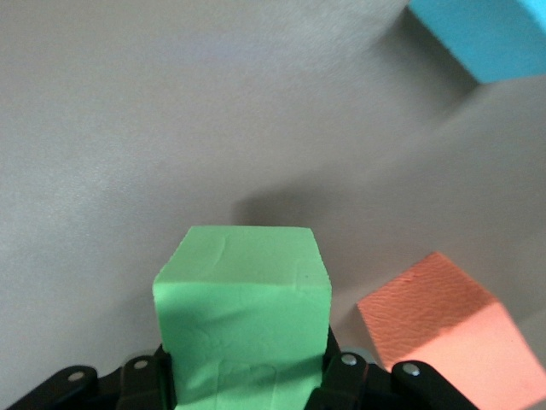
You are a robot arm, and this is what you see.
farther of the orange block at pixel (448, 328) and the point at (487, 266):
the point at (487, 266)
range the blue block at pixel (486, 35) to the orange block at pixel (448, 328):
13 cm
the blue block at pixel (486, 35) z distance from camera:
14 cm
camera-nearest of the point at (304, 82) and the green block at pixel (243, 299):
the green block at pixel (243, 299)
